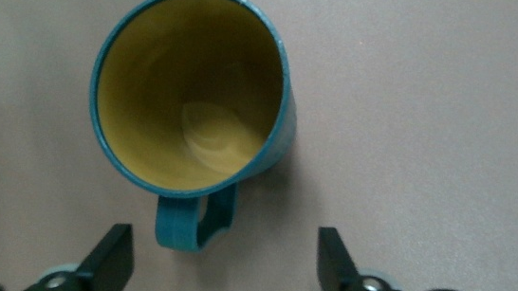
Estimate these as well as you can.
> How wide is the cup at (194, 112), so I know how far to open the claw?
0.078 m
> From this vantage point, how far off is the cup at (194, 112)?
0.236 m
